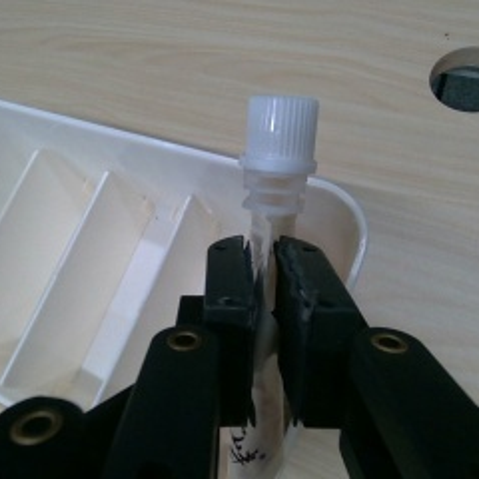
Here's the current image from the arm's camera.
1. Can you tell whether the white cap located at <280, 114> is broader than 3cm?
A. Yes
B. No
B.
